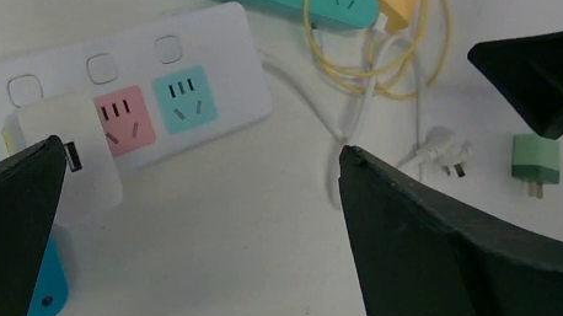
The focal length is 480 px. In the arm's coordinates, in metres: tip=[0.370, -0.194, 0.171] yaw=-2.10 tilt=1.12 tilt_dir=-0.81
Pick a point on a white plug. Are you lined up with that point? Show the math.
White plug: pixel (100, 198)
Going straight down, the gripper lands at: (115, 160)
Gap right in the picture: about -0.006 m
Gap up in the picture: about -0.017 m
Picture right, in the arm's axes = (cos(yaw), sin(yaw)) = (cos(-2.10), sin(-2.10)) = (-0.505, -0.863)
Picture up, in the arm's axes = (-sin(yaw), cos(yaw)) = (0.863, -0.505)
Move = gap right * picture right + gap up * picture up = -0.006 * (-0.505, -0.863) + (-0.017) * (0.863, -0.505) = (-0.012, 0.014) m
New position = tip + move = (0.370, -0.194) + (-0.012, 0.014) = (0.358, -0.180) m
Length of the move = sqrt((-0.012)^2 + 0.014^2) = 0.018 m
Lined up (within 0.02 m)? 0.018 < 0.02, so yes
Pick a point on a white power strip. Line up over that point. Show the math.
White power strip: pixel (176, 81)
Going straight down, the gripper lands at: (115, 160)
Gap right in the picture: about 0.045 m
Gap up in the picture: about 0.048 m
Picture right, in the arm's axes = (cos(yaw), sin(yaw)) = (cos(-2.10), sin(-2.10)) = (-0.505, -0.863)
Picture up, in the arm's axes = (-sin(yaw), cos(yaw)) = (0.863, -0.505)
Move = gap right * picture right + gap up * picture up = 0.045 * (-0.505, -0.863) + 0.048 * (0.863, -0.505) = (0.019, -0.063) m
New position = tip + move = (0.370, -0.194) + (0.019, -0.063) = (0.389, -0.257) m
Length of the move = sqrt(0.019^2 + (-0.063)^2) = 0.066 m
Lined up before moving (within 0.02 m)? 0.066 >= 0.02, so no
